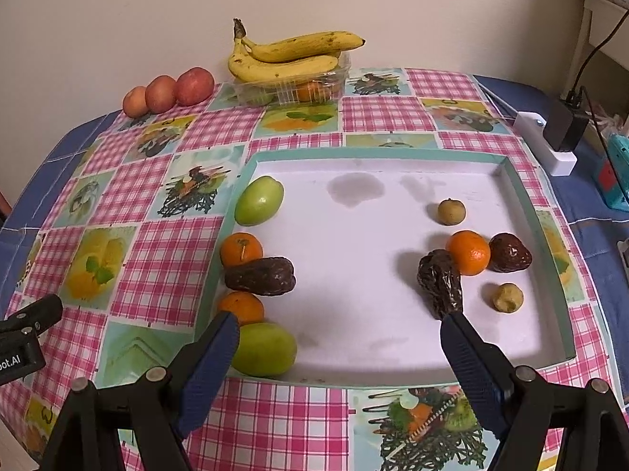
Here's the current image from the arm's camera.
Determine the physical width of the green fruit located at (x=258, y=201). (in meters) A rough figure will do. 0.04 m, roughly.
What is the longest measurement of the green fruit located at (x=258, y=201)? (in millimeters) That's around 52 mm.
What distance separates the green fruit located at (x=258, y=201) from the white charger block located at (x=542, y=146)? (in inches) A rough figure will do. Best guess: 14 in.
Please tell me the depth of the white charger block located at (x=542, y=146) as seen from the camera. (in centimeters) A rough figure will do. Depth: 31 cm.
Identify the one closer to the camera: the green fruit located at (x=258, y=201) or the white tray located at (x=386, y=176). The green fruit is nearer.
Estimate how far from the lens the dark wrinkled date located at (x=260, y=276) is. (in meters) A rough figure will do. It's about 0.21 m away.
